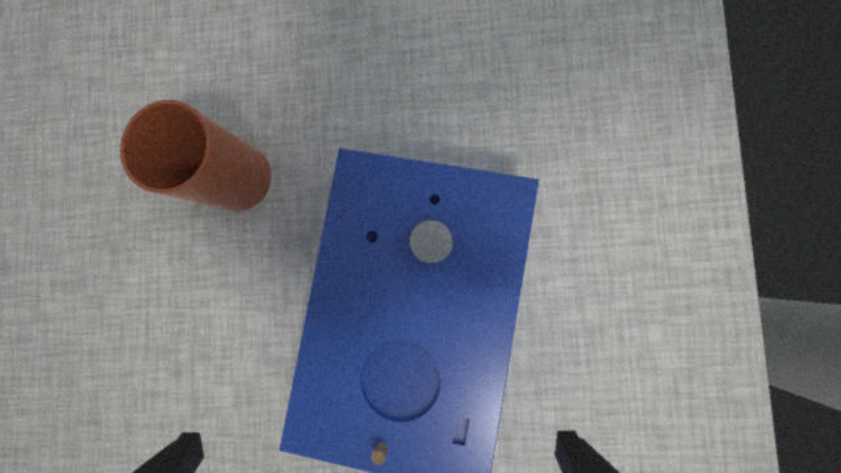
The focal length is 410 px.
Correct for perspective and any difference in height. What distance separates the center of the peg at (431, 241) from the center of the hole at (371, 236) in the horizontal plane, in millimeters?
30 millimetres
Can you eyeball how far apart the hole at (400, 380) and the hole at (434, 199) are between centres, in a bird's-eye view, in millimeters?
91 millimetres
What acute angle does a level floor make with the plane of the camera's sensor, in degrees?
7 degrees
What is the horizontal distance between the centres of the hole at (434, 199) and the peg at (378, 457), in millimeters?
124 millimetres
